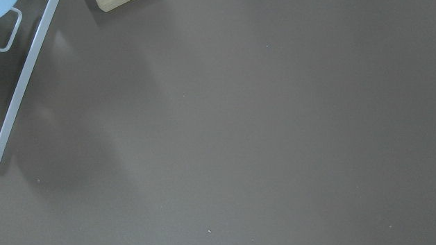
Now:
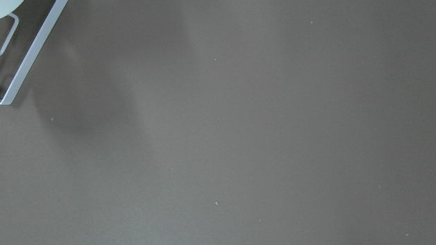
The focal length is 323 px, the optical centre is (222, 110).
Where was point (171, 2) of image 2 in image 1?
[132, 50]
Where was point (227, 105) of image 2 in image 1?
[203, 136]
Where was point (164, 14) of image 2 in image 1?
[128, 62]
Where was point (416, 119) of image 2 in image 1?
[380, 118]
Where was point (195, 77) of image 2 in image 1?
[168, 116]
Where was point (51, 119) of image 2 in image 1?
[38, 180]
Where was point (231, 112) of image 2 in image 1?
[208, 143]
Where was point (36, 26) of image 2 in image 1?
[8, 95]
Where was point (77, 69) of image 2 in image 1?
[54, 128]
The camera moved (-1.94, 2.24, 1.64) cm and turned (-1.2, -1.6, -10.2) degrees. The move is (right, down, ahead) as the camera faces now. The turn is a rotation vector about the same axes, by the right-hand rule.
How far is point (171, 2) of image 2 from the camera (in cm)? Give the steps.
Match in image 1: (132, 50)
Lens distortion: small
Corrected for the turn = (132, 50) rotated by (1.2, 1.6, 10.2) degrees = (154, 29)
Shift in y = 29 - 2 = 27 px
Pixels from centre = 29 - 110 = -81 px
Depth = (focal length × move down - pixels from centre × move ahead) / shift = (323 × 2.24 - (-81) × 1.64) / 27 = (723.52 - (-132.84)) / 27 = 856.36 / 27 = 31.7 cm
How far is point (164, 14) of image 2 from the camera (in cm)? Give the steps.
Match in image 1: (128, 62)
Lens distortion: small
Corrected for the turn = (128, 62) rotated by (1.2, 1.6, 10.2) degrees = (148, 40)
Shift in y = 40 - 14 = 26 px
Pixels from centre = 40 - 110 = -70 px
Depth = (focal length × move down - pixels from centre × move ahead) / shift = (323 × 2.24 - (-70) × 1.64) / 26 = (723.52 - (-114.8)) / 26 = 838.32 / 26 = 32.2 cm
